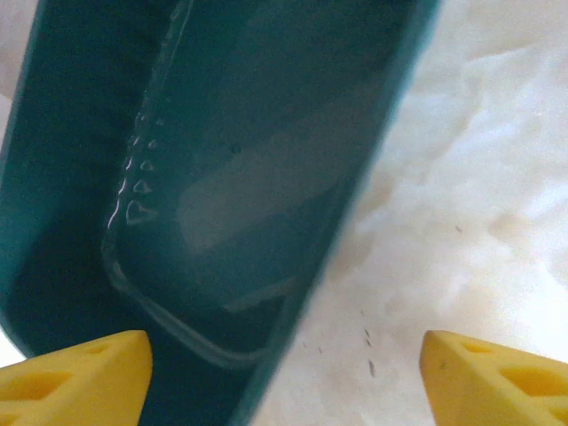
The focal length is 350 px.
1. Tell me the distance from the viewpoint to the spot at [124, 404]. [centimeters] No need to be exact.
approximately 8 cm
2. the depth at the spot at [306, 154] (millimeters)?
approximately 168 mm
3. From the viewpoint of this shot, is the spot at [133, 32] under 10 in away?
yes
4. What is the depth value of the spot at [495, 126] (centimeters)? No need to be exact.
approximately 14 cm
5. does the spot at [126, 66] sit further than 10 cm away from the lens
yes
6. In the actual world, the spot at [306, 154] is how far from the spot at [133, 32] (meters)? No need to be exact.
approximately 0.12 m
